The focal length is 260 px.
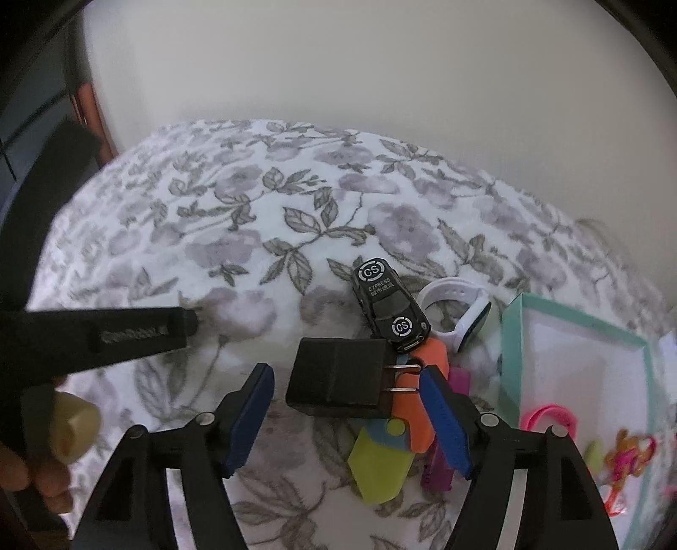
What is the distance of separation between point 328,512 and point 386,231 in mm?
222

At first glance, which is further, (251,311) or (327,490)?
(251,311)

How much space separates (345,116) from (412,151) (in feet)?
0.46

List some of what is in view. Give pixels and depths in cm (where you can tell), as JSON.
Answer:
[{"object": "teal-rimmed box", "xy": [512, 351], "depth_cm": 14.9}, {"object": "black plug adapter", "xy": [334, 377], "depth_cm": 12.4}, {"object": "white watch", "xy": [457, 309], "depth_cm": 18.6}, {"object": "black toy car", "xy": [392, 311], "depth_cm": 14.6}, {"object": "pink band", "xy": [550, 419]}]

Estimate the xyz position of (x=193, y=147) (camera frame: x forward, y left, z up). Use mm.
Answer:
(351, 267, 270)

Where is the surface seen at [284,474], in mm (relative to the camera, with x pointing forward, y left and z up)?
(126, 35, -104)

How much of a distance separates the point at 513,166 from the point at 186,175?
1.582 ft

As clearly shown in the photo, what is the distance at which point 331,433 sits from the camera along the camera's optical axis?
0.14 m

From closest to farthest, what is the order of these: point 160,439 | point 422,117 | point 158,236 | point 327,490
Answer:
point 160,439, point 327,490, point 158,236, point 422,117

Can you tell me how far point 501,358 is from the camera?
0.540ft

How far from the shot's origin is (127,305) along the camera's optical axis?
18.1 centimetres

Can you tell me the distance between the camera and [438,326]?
0.587 feet

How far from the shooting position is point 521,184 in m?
0.30

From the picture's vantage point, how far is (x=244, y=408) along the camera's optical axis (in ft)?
0.26

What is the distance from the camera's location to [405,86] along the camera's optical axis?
0.28 m

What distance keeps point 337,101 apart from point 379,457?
46.8cm

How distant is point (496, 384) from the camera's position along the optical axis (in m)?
0.15

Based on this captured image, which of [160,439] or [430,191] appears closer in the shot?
[160,439]
